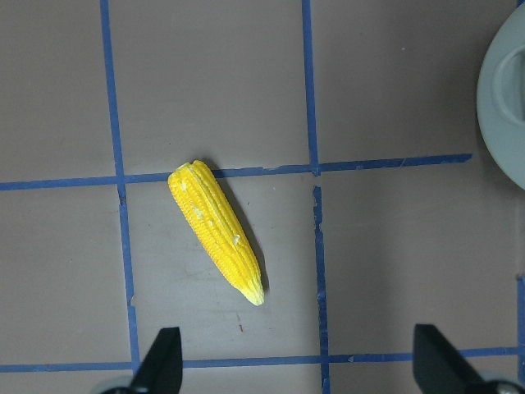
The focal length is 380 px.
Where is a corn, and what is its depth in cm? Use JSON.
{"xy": [198, 193], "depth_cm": 41.8}
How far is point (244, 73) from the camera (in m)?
0.45
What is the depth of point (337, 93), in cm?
44.7
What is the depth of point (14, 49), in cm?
46.0
